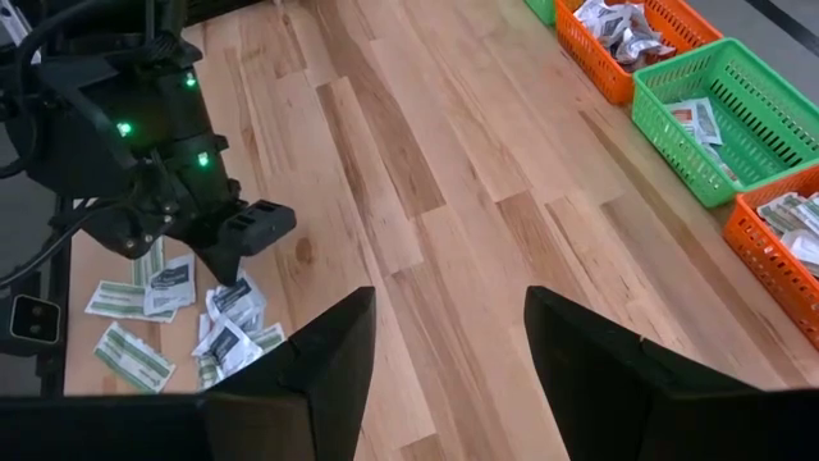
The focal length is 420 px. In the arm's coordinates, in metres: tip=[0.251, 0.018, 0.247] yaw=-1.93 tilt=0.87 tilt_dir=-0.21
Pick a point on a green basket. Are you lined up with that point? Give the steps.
Green basket: at (765, 115)
Spot straight below the gripper: (485, 403)
Error right in the image ~ 0.285 m
Error up in the image ~ 0.249 m
Image right, in the arm's axes = (cos(yaw), sin(yaw)) = (cos(-1.93), sin(-1.93)) = (-0.352, -0.936)
Image up, in the arm's axes = (-sin(yaw), cos(yaw)) = (0.936, -0.352)
Move = error right * image right + error up * image up = 0.285 * (-0.352, -0.936) + 0.249 * (0.936, -0.352) = (0.133, -0.354) m
Target = tip + move = (0.251, 0.018) + (0.133, -0.354) = (0.384, -0.336) m
Distance to move = sqrt(0.133**2 + (-0.354)**2) = 0.378 m
Lined up (within 0.02 m)? 0.378 >= 0.02, so no
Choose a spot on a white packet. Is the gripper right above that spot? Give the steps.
White packet: at (172, 287)
Spot straight below the gripper: (485, 403)
Error right in the image ~ -0.304 m
Error up in the image ~ 0.109 m
Image right, in the arm's axes = (cos(yaw), sin(yaw)) = (cos(-1.93), sin(-1.93)) = (-0.352, -0.936)
Image up, in the arm's axes = (-sin(yaw), cos(yaw)) = (0.936, -0.352)
Move = error right * image right + error up * image up = -0.304 * (-0.352, -0.936) + 0.109 * (0.936, -0.352) = (0.209, 0.246) m
Target = tip + move = (0.251, 0.018) + (0.209, 0.246) = (0.460, 0.264) m
Distance to move = sqrt(0.209**2 + 0.246**2) = 0.323 m
Lined up (within 0.02 m)? 0.323 >= 0.02, so no
